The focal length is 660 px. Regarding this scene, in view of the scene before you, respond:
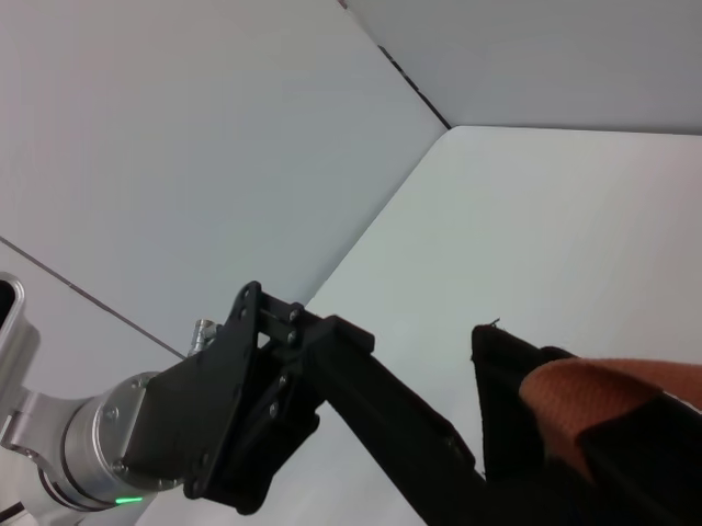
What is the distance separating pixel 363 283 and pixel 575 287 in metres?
0.259

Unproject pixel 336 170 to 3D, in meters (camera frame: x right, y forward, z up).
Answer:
(-0.026, 0.775, 0.110)

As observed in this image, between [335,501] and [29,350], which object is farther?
[335,501]

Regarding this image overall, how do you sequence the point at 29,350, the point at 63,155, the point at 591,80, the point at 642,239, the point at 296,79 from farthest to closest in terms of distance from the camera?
the point at 296,79 → the point at 63,155 → the point at 591,80 → the point at 642,239 → the point at 29,350

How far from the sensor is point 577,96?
0.583 m

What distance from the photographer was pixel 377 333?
0.623 m

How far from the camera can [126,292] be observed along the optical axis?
694 mm

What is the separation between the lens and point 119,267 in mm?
685

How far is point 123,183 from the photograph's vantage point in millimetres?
670

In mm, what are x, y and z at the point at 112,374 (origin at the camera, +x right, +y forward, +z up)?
(-259, 705, -116)

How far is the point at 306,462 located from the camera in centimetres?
57.8

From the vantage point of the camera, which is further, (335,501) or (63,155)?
(63,155)

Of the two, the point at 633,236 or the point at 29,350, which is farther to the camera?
the point at 633,236

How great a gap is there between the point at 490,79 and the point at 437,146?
0.429ft

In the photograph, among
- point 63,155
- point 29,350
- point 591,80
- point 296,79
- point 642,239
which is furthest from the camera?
point 296,79

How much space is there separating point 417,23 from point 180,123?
26.0 cm

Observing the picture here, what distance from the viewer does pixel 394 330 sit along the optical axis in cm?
60.9

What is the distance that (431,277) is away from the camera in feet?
2.039

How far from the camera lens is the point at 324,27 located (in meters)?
0.732

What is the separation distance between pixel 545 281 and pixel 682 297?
109 mm

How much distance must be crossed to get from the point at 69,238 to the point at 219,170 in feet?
0.538

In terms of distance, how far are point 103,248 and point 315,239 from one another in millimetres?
232

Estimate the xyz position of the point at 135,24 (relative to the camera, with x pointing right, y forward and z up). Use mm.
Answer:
(-214, 644, 231)
